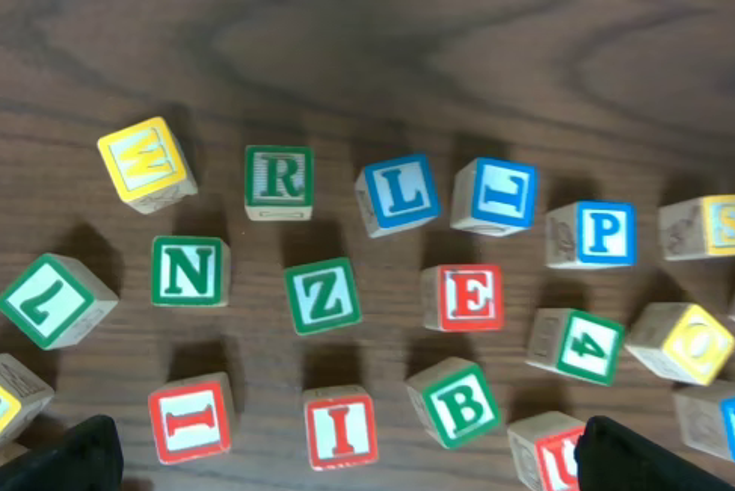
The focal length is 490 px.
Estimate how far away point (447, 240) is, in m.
0.257
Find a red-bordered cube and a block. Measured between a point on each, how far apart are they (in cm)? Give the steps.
Red-bordered cube: pixel (464, 304), depth ≈ 22.5 cm
Block: pixel (58, 301), depth ≈ 20.4 cm
Difference across the image ≈ 17.5 cm
Depth difference = 22.5 - 20.4 = 2.1 cm
Total distance = sqrt(difference across the image^2 + depth difference^2) = sqrt(17.5^2 + 2.1^2) = 17.6 cm
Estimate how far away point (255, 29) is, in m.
0.253
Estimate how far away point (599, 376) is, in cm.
23.1
